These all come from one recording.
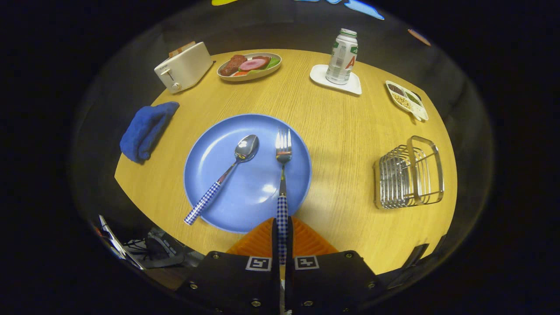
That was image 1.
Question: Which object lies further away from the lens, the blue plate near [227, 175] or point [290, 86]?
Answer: Point [290, 86]

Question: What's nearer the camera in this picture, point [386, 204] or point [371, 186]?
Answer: Point [386, 204]

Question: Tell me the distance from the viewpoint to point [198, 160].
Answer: 8.8 in

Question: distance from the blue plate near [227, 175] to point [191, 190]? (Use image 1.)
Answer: 2.7 in

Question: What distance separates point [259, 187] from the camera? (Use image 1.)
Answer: 8.4 in

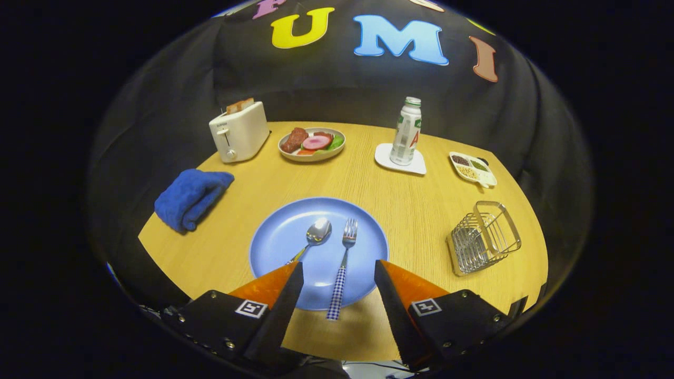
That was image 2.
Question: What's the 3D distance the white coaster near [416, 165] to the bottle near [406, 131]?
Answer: 4.4 in

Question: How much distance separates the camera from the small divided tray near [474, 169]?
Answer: 16.0 in

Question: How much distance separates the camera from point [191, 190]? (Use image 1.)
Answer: 7.6 in

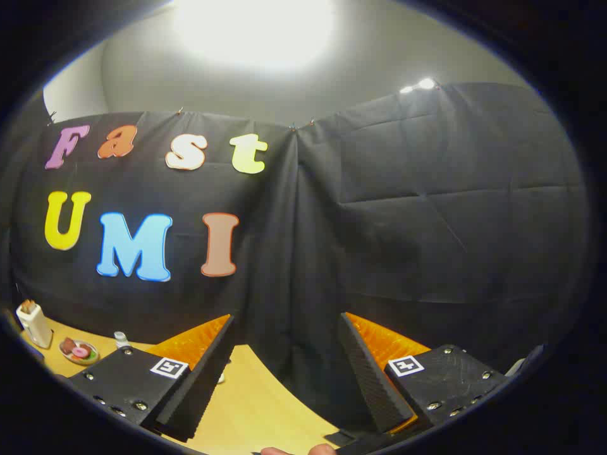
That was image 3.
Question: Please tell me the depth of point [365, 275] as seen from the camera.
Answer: 31.6 in

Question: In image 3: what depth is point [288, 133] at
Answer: 54.1 in

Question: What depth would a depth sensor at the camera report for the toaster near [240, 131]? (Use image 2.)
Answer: 15.5 in

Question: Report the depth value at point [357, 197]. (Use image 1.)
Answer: 8.0 in

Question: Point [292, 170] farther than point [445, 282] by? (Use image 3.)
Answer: 28.6 in

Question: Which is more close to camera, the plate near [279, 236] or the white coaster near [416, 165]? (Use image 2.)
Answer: The plate

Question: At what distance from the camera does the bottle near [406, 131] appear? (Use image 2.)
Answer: 14.3 in

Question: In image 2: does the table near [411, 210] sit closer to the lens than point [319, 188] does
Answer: Yes

